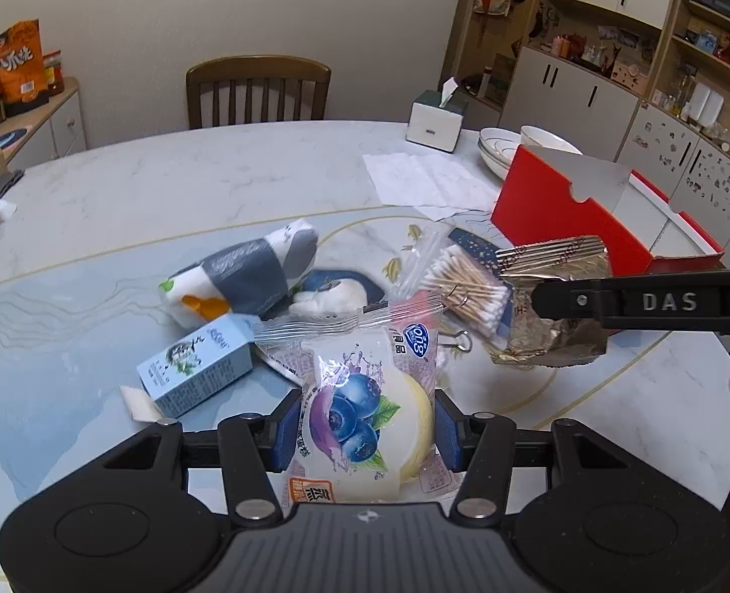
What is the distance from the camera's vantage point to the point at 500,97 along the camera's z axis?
2.450m

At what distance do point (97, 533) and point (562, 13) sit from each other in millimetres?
3195

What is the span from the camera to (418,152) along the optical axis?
0.578 meters

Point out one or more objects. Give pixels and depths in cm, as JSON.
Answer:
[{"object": "pale marble worktop", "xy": [219, 173], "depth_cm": 43.7}]

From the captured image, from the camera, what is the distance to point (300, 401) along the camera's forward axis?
13.2cm

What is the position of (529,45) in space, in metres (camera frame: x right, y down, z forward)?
(1.156, -1.788, 2.051)

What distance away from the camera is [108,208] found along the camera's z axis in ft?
1.178

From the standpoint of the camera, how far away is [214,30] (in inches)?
33.86

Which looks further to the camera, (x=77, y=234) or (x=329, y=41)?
(x=329, y=41)

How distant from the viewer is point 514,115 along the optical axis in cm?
233.1

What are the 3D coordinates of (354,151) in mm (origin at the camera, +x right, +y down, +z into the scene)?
(-15, -217, 537)

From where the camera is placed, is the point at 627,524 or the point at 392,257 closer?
the point at 627,524

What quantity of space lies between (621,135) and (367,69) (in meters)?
1.521

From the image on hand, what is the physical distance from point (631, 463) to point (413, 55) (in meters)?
1.452

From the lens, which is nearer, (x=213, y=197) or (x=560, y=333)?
(x=560, y=333)

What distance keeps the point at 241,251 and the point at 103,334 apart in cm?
13.8

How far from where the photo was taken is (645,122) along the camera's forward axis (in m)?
1.464

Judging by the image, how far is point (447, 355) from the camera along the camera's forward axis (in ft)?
0.932
